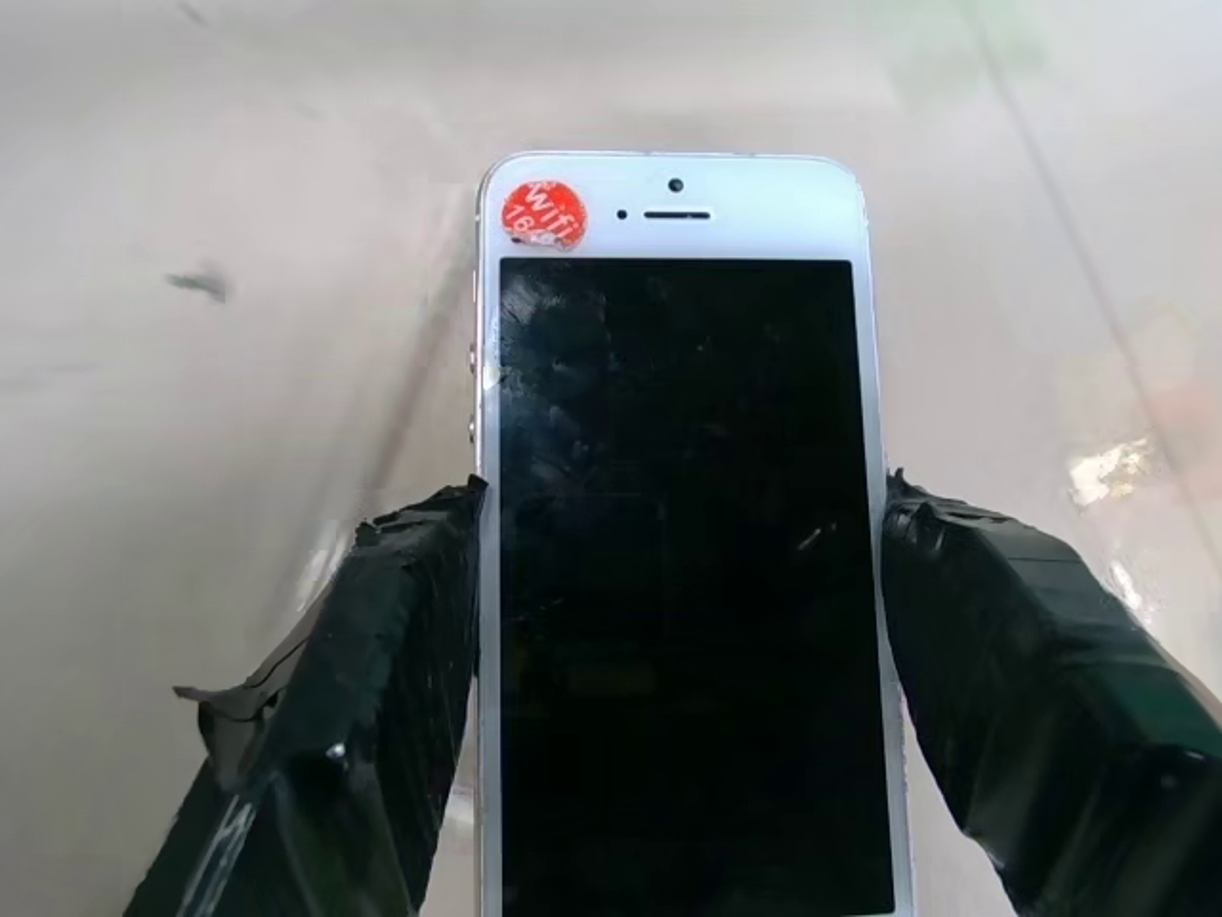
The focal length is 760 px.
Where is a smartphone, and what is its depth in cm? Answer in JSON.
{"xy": [694, 740], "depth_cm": 9.0}
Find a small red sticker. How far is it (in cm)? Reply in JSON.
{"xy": [545, 211], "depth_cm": 10.6}
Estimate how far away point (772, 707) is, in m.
0.092
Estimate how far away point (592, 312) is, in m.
0.102
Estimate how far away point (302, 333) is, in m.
0.139
